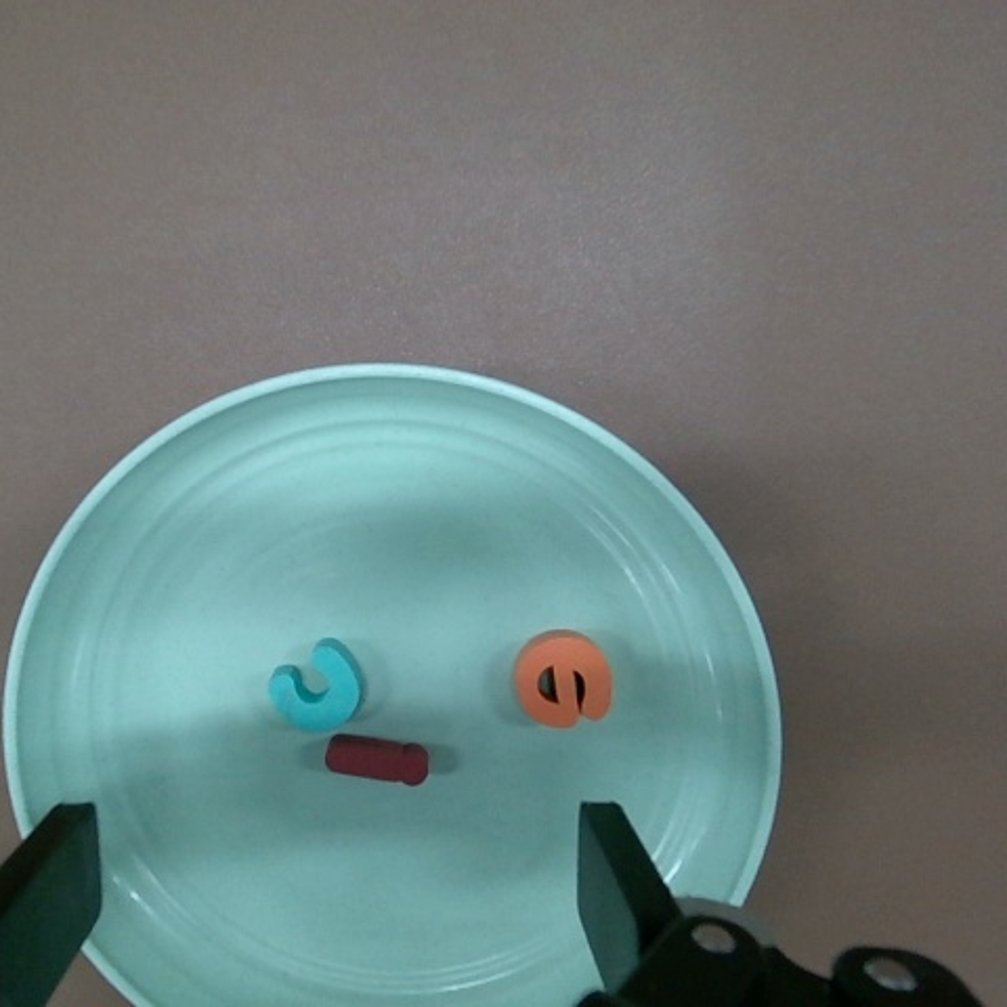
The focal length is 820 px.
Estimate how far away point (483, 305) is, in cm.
21.6
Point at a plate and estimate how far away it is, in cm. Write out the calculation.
Position in the image: (420, 515)
Endpoints: (7, 686), (775, 686)
Size in pixels = 775 − 7 = 768 px
Actual size ≈ 19.3 cm
Distance from the camera = focal length × actual size / size in pixels = 820 × 19.3 / 768 = 20.6 cm
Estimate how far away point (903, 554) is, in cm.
21.7
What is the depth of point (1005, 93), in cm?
20.1
